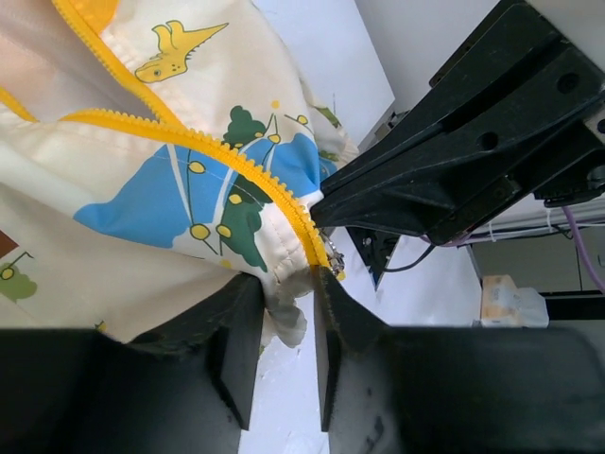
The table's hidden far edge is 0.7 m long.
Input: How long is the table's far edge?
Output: The table's far edge is 0.7 m long.
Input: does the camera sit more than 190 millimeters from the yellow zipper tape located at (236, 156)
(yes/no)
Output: No
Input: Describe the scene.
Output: A cream fabric item with a colourful cartoon print and a yellow zip lies over a white surface. Dark gripper jaws are at the bottom of the view, and another black mechanical gripper or arm reaches in from the right. Some cables and a pale object are in the background on the right.
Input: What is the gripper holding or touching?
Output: Cream fabric near the zip's end
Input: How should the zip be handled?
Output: Hold the fabric taut, pull gently
